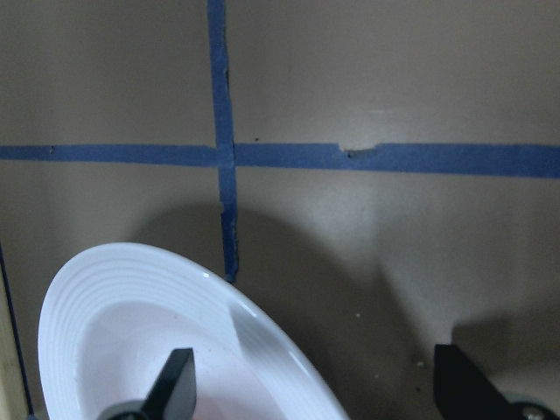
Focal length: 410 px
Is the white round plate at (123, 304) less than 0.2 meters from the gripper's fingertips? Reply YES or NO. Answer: YES
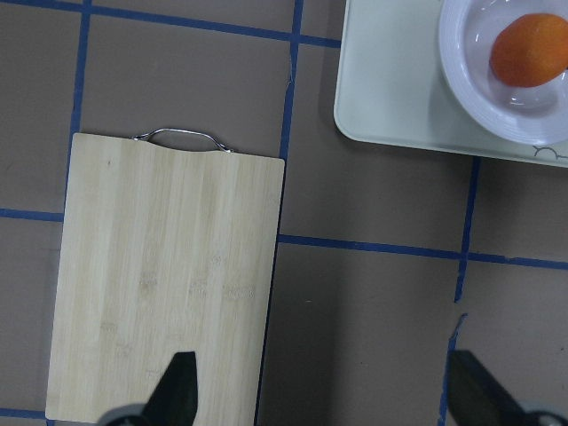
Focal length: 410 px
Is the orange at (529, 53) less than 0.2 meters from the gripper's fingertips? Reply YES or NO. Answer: NO
